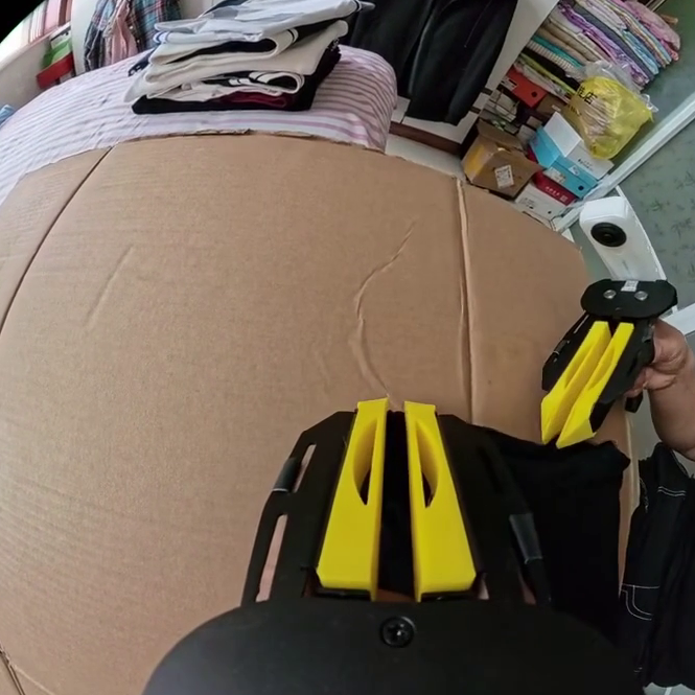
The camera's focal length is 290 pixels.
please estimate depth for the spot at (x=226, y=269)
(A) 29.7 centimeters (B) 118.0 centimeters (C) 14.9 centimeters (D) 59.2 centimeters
A
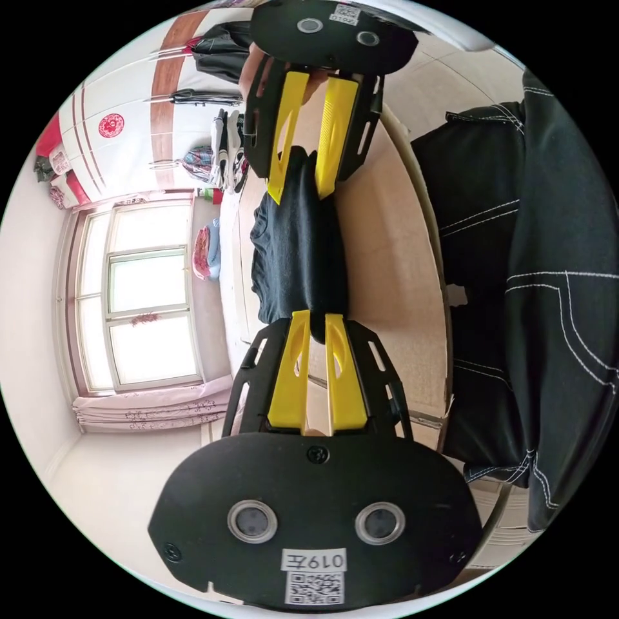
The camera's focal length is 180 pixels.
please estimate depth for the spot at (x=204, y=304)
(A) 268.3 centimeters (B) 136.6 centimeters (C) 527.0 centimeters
A
